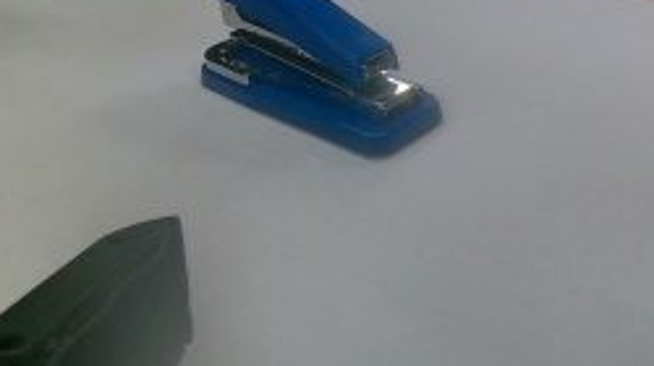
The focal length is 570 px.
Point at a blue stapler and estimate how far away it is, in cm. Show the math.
Position in the image: (302, 64)
Opposite edges: (289, 122), (339, 9)
Apparent size = sqrt((339 - 289)^2 + (122 - 9)^2) = 124 px
True size ≈ 5.6 cm
Depth = focal length * true size / apparent size = 570 * 5.6 / 124 = 25.7 cm
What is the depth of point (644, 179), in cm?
22.7
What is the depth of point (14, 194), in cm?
23.0
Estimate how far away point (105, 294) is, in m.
0.07
